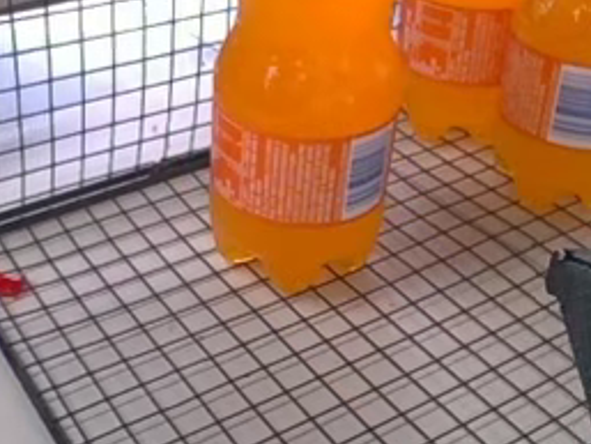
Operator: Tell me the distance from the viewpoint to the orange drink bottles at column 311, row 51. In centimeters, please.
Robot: Looks like 27.9 cm.
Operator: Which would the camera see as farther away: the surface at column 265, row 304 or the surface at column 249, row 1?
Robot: It would be the surface at column 265, row 304.
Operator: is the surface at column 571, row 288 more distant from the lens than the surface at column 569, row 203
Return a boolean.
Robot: false
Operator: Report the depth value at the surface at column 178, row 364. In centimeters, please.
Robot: Roughly 29.7 cm from the viewpoint.
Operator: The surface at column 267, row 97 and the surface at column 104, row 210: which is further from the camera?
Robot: My answer is the surface at column 104, row 210.
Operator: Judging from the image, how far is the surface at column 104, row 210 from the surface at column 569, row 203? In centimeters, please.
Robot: Roughly 18.8 cm in a straight line.
